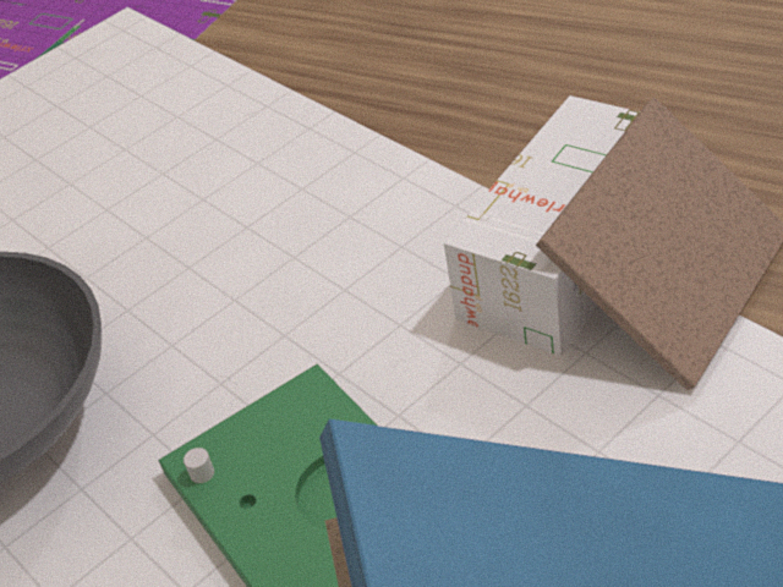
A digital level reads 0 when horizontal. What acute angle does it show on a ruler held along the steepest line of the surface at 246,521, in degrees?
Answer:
About 0 deg.
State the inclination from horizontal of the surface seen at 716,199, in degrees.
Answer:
About 40 deg.
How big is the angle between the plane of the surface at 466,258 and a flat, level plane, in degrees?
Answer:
About 90 deg.
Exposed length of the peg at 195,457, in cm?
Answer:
About 1cm.
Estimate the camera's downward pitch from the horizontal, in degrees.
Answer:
About 43 deg.
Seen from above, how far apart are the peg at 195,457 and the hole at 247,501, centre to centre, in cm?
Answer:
About 2cm.
